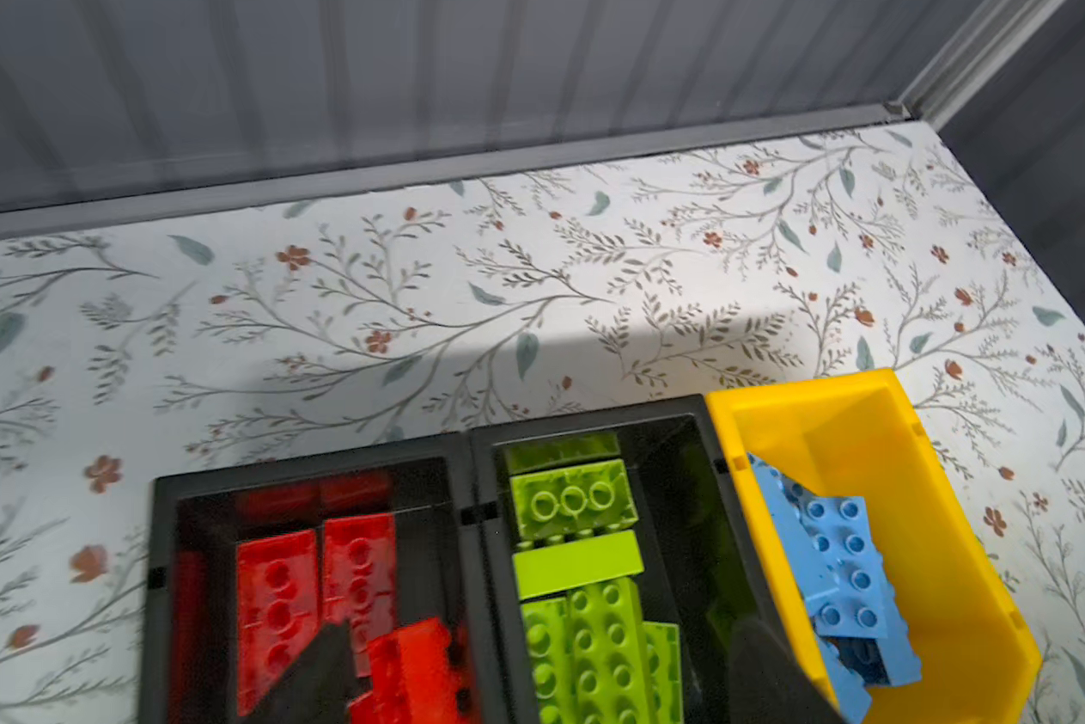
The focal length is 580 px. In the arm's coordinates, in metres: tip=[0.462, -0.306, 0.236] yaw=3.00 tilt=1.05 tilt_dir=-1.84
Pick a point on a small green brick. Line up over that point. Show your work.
Small green brick: pixel (603, 605)
Where the gripper would land: (452, 687)
Offset right in the image: about 0.071 m
Offset up in the image: about 0.032 m
Image right, in the arm's axes = (cos(yaw), sin(yaw)) = (cos(3.00), sin(3.00)) = (-0.990, 0.141)
Image up, in the arm's axes = (-sin(yaw), cos(yaw)) = (-0.141, -0.990)
Move = offset right * image right + offset up * image up = 0.071 * (-0.990, 0.141) + 0.032 * (-0.141, -0.990) = (-0.075, -0.022) m
New position = tip + move = (0.462, -0.306) + (-0.075, -0.022) = (0.387, -0.328) m
Length of the move = sqrt((-0.075)^2 + (-0.022)^2) = 0.078 m
Lined up already (within 0.02 m)? 0.078 >= 0.02, so no
